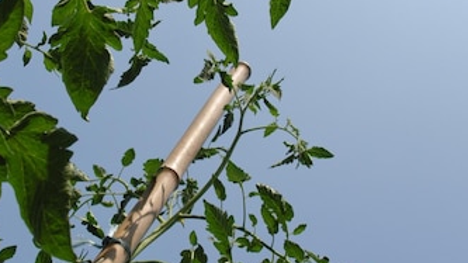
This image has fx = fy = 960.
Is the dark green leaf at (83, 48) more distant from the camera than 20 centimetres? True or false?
true

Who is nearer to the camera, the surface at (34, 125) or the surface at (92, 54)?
The nearer one is the surface at (34, 125).

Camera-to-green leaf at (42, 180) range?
43.4 centimetres from the camera.

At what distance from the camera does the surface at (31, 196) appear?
About 43.2 centimetres.

